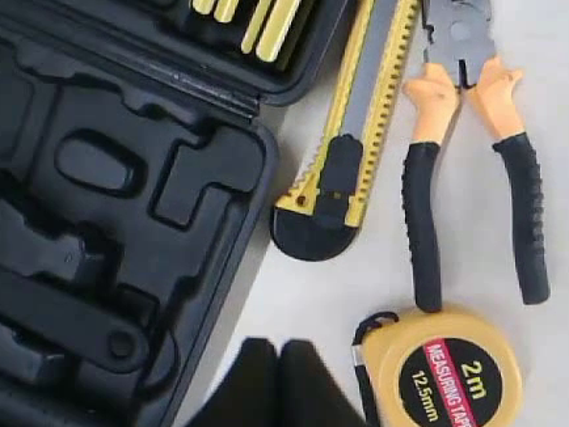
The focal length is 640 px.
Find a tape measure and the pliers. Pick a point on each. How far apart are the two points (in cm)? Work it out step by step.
Tape measure: at (442, 370), depth ≈ 26.0 cm
Pliers: at (463, 60), depth ≈ 25.5 cm
Offset across the image ≈ 12.3 cm
Depth offset = 26.0 − 25.5 = 0.5 cm
Total distance = √(offset across the image² + depth offset²) = √(12.3² + 0.5²) = 12.3 cm
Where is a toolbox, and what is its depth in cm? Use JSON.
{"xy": [60, 156], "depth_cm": 27.6}
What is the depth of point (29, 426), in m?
0.280
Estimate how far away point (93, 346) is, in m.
0.274
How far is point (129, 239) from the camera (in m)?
0.285
